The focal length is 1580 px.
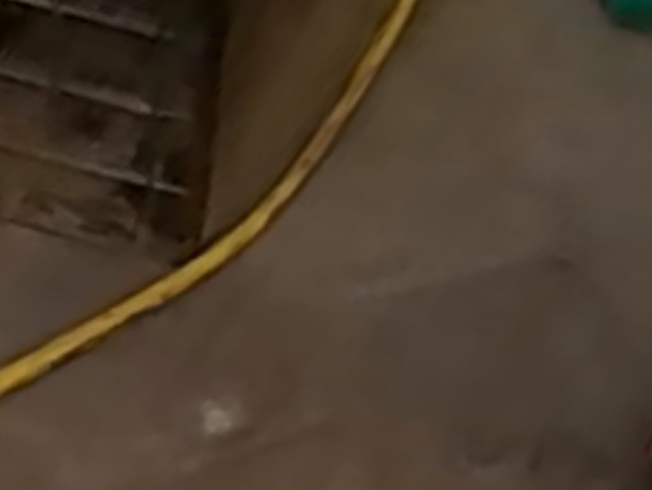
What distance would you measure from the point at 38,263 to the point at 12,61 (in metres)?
0.091

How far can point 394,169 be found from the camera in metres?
0.681

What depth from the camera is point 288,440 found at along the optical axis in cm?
56.7

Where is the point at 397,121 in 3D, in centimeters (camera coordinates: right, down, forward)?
(3.1, -5.4, 69.4)

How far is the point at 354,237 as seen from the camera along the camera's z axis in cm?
64.9

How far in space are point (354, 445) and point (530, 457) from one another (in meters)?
0.063

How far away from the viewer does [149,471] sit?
55.9 centimetres

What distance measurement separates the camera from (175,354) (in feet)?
1.984

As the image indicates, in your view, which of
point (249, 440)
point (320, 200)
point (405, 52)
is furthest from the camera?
point (405, 52)

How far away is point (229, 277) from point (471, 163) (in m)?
0.122

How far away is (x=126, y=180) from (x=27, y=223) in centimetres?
5.3

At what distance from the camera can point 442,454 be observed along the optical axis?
1.884 feet

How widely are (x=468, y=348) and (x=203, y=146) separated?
138 millimetres

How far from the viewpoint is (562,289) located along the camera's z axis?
64.1 centimetres

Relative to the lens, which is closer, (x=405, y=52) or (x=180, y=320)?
(x=180, y=320)

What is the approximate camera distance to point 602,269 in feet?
2.108

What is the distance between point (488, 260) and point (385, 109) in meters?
0.091

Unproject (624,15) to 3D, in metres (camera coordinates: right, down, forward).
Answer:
(0.137, -0.105, 0.743)

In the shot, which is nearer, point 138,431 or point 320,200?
point 138,431

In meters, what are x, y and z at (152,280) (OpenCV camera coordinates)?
(-0.068, 0.014, 0.615)

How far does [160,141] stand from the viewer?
0.585m

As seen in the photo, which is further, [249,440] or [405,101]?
[405,101]

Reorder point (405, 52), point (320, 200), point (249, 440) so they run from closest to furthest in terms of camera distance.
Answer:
point (249, 440)
point (320, 200)
point (405, 52)
